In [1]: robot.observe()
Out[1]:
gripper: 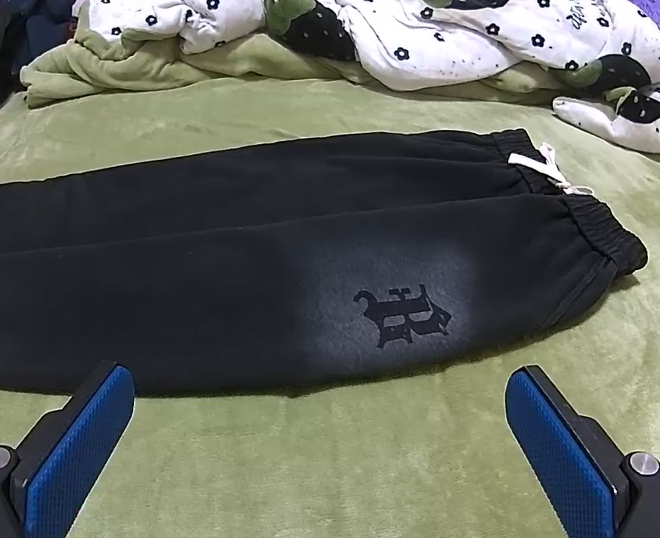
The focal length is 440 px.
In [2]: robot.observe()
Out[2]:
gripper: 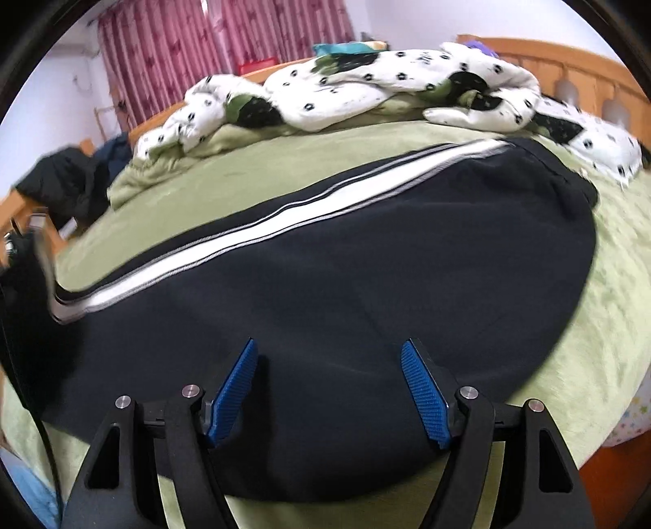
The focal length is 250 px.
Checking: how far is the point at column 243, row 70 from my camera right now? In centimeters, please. 146.9
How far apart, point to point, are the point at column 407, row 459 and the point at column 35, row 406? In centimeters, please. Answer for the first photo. 27.8
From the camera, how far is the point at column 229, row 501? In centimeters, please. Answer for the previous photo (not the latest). 23.9
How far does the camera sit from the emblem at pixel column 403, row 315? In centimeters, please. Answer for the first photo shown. 33.4
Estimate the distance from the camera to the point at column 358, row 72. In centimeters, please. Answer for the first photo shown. 75.8
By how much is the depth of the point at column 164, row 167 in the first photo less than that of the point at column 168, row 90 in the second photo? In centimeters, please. 91.4
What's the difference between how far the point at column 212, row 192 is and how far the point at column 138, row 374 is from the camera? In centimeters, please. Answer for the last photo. 26.3
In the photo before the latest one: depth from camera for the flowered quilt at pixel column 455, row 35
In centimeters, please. 69.0
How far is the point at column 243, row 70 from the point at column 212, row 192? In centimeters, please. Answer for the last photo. 195.8
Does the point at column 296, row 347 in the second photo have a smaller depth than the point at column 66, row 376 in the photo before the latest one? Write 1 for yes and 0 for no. 1
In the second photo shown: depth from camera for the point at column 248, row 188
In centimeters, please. 37.7
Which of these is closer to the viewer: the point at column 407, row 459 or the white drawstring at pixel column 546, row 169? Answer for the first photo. point at column 407, row 459
